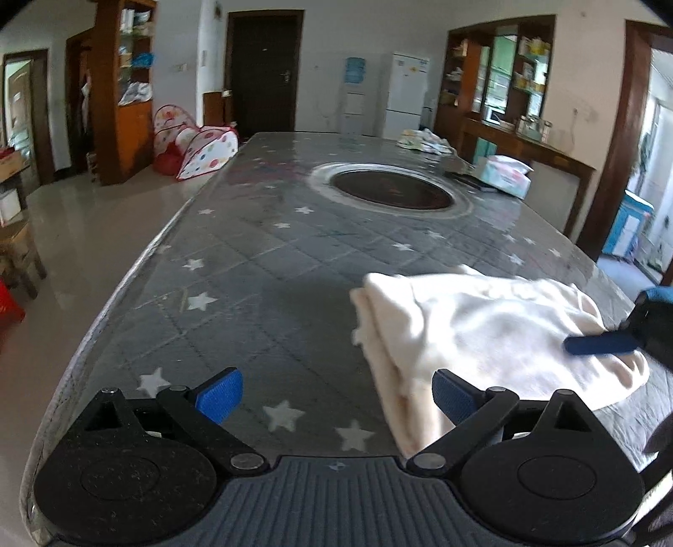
Question: From the camera, how far is the grey star-patterned table cover near x=261, y=269? Give it in centimeters. Roughly is fine. Answer in JSON.
Answer: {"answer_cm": 30}

Question: Of the two, the point at x=229, y=224 and the cream garment near x=483, y=332, which one is farther back? Answer in JSON.
Answer: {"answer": "point at x=229, y=224"}

Question: Depth-wise, the tissue pack near x=504, y=174 or the point at x=474, y=377: which comes first? Answer in JSON.
Answer: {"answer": "point at x=474, y=377"}

